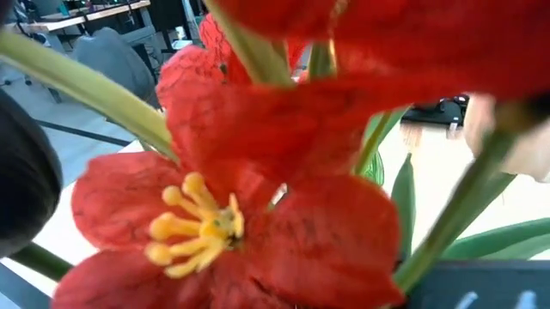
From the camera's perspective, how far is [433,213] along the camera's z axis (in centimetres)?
40.9

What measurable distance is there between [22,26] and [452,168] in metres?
3.875

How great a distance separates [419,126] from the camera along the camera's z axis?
0.590 metres

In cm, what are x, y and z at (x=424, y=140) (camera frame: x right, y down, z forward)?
(29.4, -3.4, 55.0)

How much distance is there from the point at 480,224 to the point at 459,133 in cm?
23.8

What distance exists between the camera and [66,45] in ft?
9.624

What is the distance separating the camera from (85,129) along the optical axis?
8.529 feet

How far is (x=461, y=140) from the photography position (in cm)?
54.1

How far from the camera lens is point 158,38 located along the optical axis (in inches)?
145.19

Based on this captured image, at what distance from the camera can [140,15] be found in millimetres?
3390

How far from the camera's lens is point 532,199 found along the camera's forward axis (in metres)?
0.409

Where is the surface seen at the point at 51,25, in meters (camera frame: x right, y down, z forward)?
(-2.143, -1.254, 2.615)

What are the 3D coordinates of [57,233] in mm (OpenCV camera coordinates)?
(-360, 125, 451)

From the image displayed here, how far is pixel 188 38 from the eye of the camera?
13.593 ft
